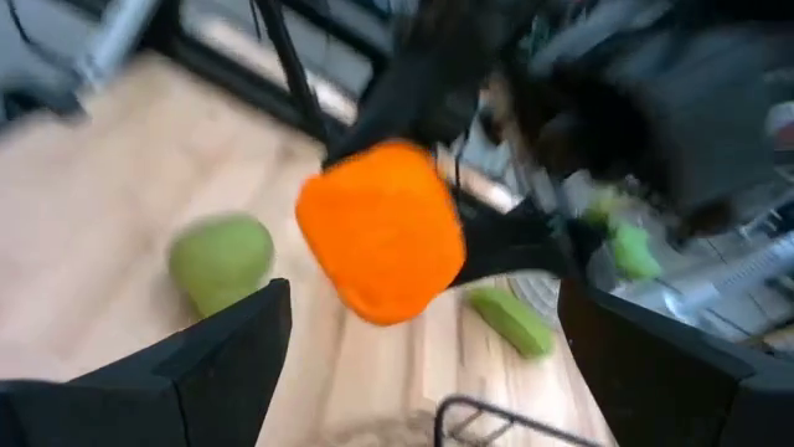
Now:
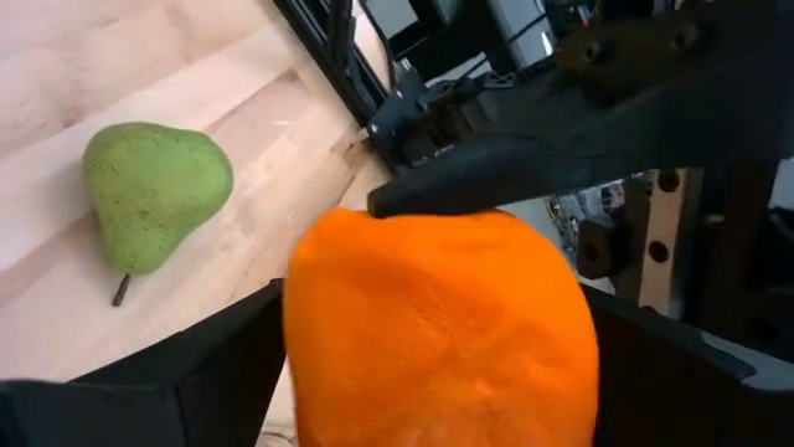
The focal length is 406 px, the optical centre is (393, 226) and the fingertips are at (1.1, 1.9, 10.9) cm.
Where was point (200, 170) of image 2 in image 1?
[246, 240]
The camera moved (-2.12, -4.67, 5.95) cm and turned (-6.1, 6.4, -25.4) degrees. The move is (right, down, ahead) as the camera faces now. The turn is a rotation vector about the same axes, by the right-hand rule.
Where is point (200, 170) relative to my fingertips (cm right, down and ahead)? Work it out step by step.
Match in image 1: (246, 240)
Lens distortion: small
With the camera's turn undone = (246, 240) rotated by (6.1, -6.4, 25.4) degrees = (210, 119)
Disparity in y = 119 - 170 = -51 px
Pixels from centre = 119 - 226 = -107 px
Depth = (focal length * move down - pixels from centre * move ahead) / disparity = (406 * (-4.67) - (-107) * 5.95) / (-51) = (-1896.02 - (-636.65)) / (-51) = -1259.37 / (-51) = 24.7 cm
Right of the camera = (x - centre x) * depth / focal length = (200 - 393) * 24.7 / 406 = -11.7 cm
Down from the camera = (y - centre y) * depth / focal length = (170 - 226) * 24.7 / 406 = -3.4 cm
From the fingertips = (right, down, depth) - fingertips = (-11.7, -3.4, 24.7) - (1.1, 1.9, 10.9) = (-12.8, -5.3, 13.8) cm
Between the fingers? no
